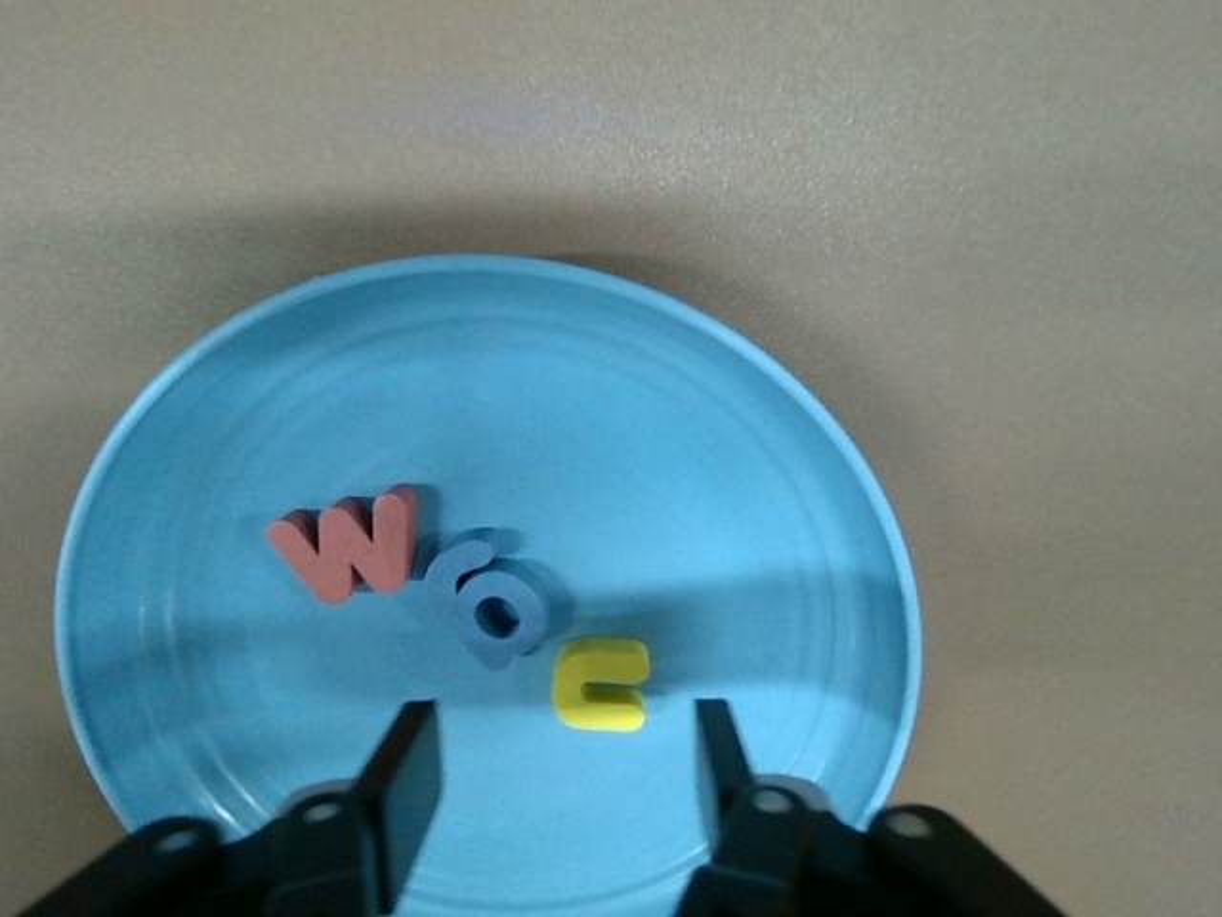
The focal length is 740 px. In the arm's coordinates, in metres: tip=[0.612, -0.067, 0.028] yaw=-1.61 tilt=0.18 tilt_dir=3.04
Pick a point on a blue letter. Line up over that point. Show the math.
Blue letter: pixel (491, 595)
Where the gripper would land: (572, 673)
Offset right in the picture ~ -0.018 m
Offset up in the picture ~ 0.023 m
Picture right, in the arm's axes = (cos(yaw), sin(yaw)) = (cos(-1.61), sin(-1.61)) = (-0.039, -0.999)
Picture up, in the arm's axes = (-sin(yaw), cos(yaw)) = (0.999, -0.039)
Move = offset right * picture right + offset up * picture up = -0.018 * (-0.039, -0.999) + 0.023 * (0.999, -0.039) = (0.024, 0.017) m
Target = tip + move = (0.612, -0.067) + (0.024, 0.017) = (0.636, -0.050) m
Length of the move = sqrt(0.024**2 + 0.017**2) = 0.029 m
Lined up before the move (within 0.02 m)? 0.029 >= 0.02, so no
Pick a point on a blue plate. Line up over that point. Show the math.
Blue plate: pixel (573, 362)
Where the gripper would land: (572, 673)
Offset right in the picture ~ 0.002 m
Offset up in the picture ~ 0.078 m
Picture right, in the arm's axes = (cos(yaw), sin(yaw)) = (cos(-1.61), sin(-1.61)) = (-0.039, -0.999)
Picture up, in the arm's axes = (-sin(yaw), cos(yaw)) = (0.999, -0.039)
Move = offset right * picture right + offset up * picture up = 0.002 * (-0.039, -0.999) + 0.078 * (0.999, -0.039) = (0.078, -0.005) m
Target = tip + move = (0.612, -0.067) + (0.078, -0.005) = (0.690, -0.072) m
Length of the move = sqrt(0.078**2 + (-0.005)**2) = 0.078 m
Lined up before the move (within 0.02 m)? 0.078 >= 0.02, so no
